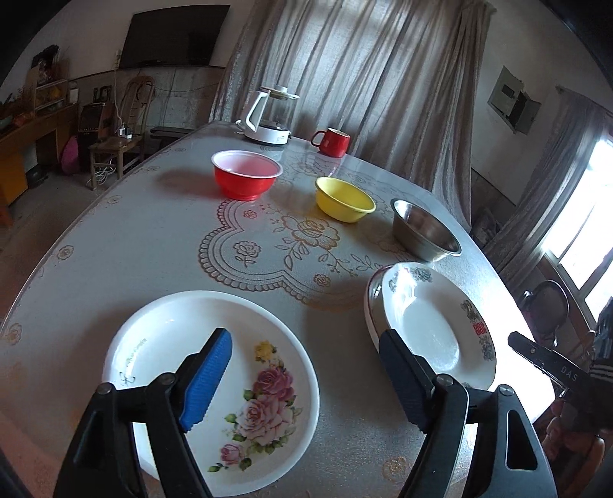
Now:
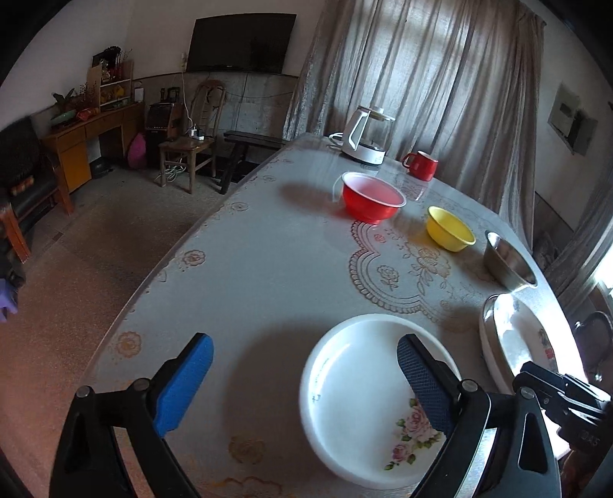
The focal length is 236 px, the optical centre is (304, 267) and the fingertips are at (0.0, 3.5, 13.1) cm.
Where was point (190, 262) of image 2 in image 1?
[61, 257]
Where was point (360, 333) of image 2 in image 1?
[178, 312]
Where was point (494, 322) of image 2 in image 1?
[382, 295]
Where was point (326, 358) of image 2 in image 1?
[142, 339]
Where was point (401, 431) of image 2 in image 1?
[232, 428]
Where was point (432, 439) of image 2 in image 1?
[276, 442]
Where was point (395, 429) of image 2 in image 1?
[225, 426]
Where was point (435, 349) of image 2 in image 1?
[277, 330]
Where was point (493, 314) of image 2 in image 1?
[381, 286]
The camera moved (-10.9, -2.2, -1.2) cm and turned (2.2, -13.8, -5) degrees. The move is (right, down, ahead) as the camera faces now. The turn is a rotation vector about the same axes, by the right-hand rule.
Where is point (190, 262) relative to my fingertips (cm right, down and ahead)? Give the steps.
Same point in image 1: (61, 257)
Lens distortion: too large to triangulate
Depth ≈ 23.7 cm
Right of the camera ≈ -12.5 cm
Down from the camera ≈ -0.5 cm
Offset = (right, down, depth) - fingertips = (-12.5, -0.5, 23.7) - (0.0, 3.5, 13.1) = (-12.5, -4.0, 10.6) cm
Would closing now pinch that exact spot? no
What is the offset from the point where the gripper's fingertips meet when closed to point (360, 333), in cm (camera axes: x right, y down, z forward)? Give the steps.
Same point in image 1: (178, 312)
Lens distortion: too large to triangulate
Depth ≈ 19.6 cm
Right of the camera ≈ 4.9 cm
Down from the camera ≈ 5.7 cm
Offset = (right, down, depth) - fingertips = (4.9, 5.7, 19.6) - (0.0, 3.5, 13.1) = (4.9, 2.2, 6.5) cm
Would closing now pinch that exact spot? no
